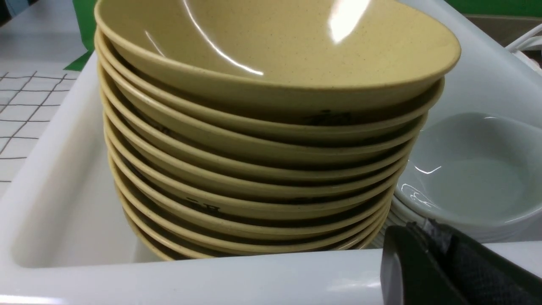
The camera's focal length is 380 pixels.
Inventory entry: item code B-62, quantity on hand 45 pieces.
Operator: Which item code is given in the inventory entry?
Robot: B-62
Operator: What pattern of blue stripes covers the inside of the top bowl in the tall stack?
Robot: No stripes; it's plain yellow
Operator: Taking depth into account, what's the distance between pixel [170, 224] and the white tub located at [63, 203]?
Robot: approx. 7.2 centimeters
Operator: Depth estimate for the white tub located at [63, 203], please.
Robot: approx. 23.7 centimeters
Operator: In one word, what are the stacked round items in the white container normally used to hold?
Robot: Food
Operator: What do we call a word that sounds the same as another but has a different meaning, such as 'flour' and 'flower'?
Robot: It is called a homophone.
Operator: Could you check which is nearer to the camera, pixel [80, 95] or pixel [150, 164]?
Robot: pixel [150, 164]
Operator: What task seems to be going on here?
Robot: Stacking or sorting dishes
